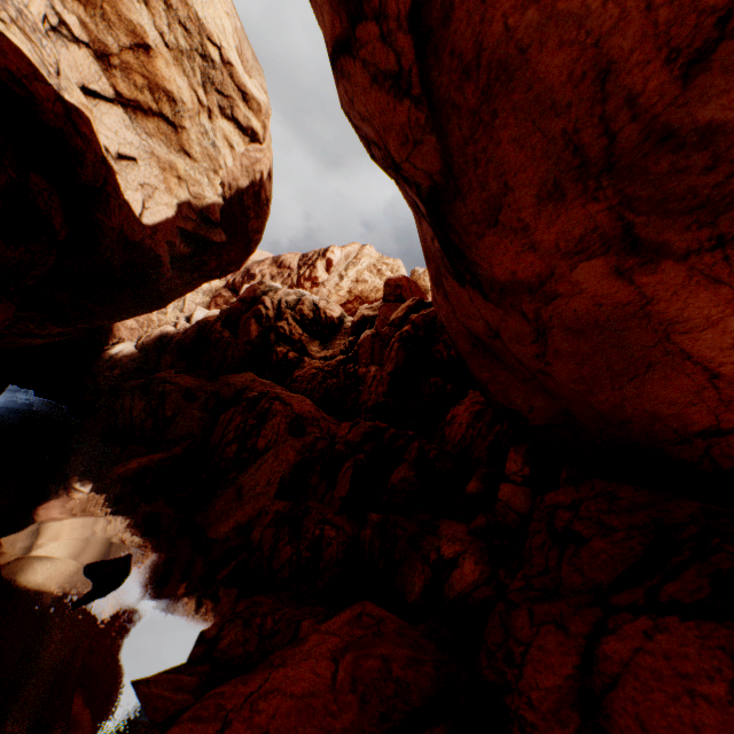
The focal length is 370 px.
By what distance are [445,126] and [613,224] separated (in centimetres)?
274

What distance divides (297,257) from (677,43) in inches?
1678

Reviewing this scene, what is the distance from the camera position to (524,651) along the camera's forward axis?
5703 mm

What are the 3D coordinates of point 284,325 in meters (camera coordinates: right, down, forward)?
(-7.82, -3.99, 35.00)

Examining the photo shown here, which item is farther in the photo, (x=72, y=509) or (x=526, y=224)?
(x=72, y=509)

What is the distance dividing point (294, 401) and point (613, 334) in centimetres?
1889

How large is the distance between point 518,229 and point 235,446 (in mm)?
19967

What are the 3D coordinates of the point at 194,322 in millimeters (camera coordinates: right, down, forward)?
(-18842, -4820, 40062)

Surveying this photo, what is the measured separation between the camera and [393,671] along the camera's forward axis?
26.2ft

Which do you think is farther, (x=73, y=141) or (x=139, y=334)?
(x=139, y=334)

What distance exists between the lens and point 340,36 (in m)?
5.61

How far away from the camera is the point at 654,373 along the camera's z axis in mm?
6484

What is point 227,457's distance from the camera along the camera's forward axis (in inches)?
839

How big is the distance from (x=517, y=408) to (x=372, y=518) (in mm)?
6787

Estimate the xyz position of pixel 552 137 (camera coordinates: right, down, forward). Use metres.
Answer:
(2.32, -2.88, 4.60)

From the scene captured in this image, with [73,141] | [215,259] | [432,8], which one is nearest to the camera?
[432,8]

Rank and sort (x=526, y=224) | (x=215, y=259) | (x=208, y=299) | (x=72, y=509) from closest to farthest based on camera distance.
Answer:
1. (x=526, y=224)
2. (x=72, y=509)
3. (x=215, y=259)
4. (x=208, y=299)

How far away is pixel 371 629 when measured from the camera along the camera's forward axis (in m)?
9.23

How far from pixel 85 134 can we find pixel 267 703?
15.8 m

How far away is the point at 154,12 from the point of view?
13914mm

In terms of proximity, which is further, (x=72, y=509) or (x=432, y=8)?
(x=72, y=509)

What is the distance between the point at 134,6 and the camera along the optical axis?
13.2 meters

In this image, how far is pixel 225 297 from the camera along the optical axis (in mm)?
43750
